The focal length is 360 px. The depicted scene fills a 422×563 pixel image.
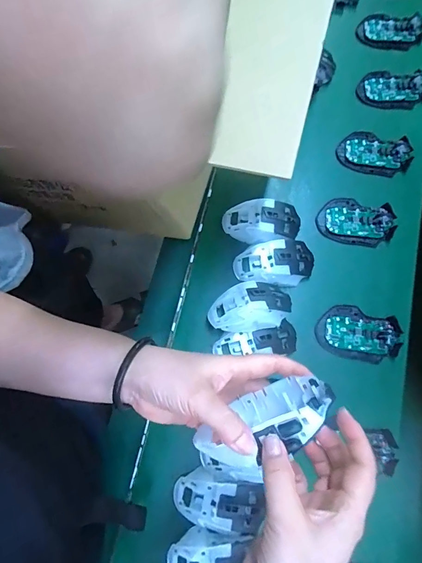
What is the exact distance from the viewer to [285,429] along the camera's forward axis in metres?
0.258

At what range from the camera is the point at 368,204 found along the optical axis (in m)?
0.579

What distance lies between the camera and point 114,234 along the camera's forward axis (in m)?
1.343

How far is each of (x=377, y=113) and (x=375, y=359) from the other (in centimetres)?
42.1

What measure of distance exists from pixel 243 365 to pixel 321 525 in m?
0.118

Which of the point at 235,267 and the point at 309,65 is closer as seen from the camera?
the point at 309,65

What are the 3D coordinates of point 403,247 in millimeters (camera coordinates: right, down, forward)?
(298, -53, 564)

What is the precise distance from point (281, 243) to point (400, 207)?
0.215m

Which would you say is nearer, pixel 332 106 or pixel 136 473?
pixel 136 473

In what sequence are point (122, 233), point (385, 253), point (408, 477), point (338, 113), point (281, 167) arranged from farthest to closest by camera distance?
1. point (122, 233)
2. point (338, 113)
3. point (385, 253)
4. point (408, 477)
5. point (281, 167)

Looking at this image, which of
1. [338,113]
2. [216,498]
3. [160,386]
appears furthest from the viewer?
[338,113]

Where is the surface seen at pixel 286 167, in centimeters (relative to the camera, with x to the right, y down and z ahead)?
(7.0, -10.6, 33.9)

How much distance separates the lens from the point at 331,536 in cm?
23.5

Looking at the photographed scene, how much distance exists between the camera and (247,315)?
1.598ft

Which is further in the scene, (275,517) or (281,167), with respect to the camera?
(281,167)

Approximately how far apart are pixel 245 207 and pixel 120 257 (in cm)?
90.2

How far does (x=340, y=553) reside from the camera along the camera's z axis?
0.234 m

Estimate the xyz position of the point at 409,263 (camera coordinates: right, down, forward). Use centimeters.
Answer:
(30.4, -2.8, 55.9)

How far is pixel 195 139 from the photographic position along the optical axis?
141 millimetres

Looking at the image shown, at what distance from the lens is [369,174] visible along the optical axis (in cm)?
59.3

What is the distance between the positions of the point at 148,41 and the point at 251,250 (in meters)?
0.441

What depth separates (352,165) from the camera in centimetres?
59.8

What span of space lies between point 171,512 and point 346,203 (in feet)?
1.670
